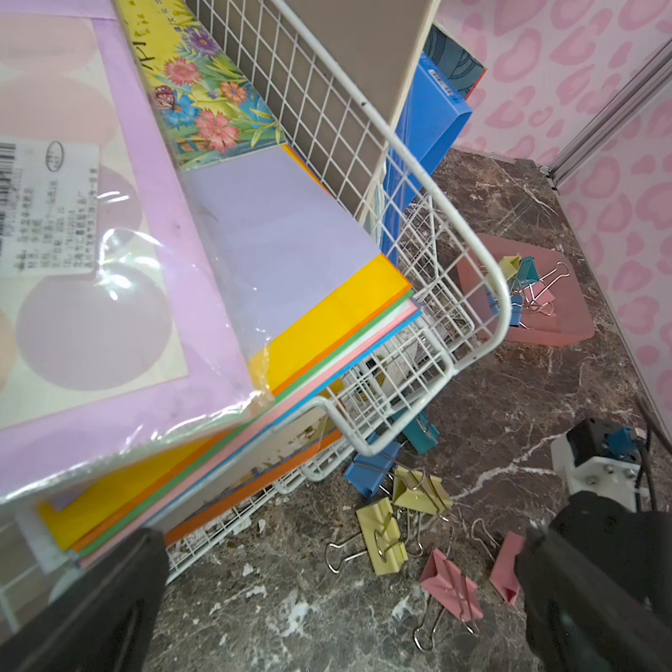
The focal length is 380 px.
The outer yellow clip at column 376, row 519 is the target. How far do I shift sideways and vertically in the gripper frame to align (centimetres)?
It's 2.8 cm to the right and 18.8 cm down in the gripper's frame.
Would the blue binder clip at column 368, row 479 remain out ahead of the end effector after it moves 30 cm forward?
No
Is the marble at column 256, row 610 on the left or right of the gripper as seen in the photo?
Left.
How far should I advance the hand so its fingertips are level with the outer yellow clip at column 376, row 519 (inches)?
6.2 in ahead.
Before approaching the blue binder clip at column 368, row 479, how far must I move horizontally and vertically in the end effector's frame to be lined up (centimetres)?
The alignment correction needed for the blue binder clip at column 368, row 479 in the gripper's frame is 2.3 cm to the right and 17.1 cm down.
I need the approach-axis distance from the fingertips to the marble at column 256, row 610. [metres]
0.101 m forward.
